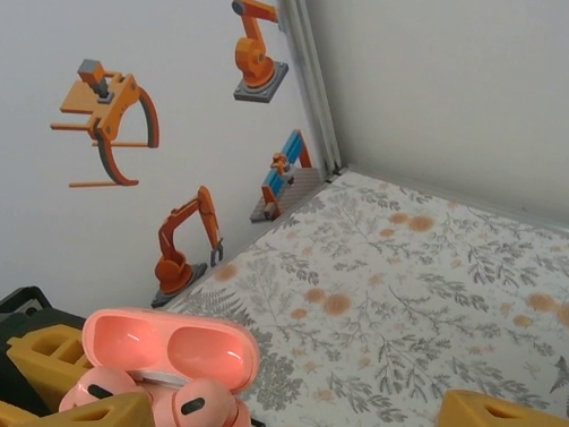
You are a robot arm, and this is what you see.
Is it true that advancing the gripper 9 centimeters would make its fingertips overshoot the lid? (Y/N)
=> Y
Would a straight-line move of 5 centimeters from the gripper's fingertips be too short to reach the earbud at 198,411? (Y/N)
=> N
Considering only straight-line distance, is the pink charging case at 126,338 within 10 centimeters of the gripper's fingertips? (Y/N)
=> Y
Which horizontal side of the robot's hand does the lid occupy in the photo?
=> left
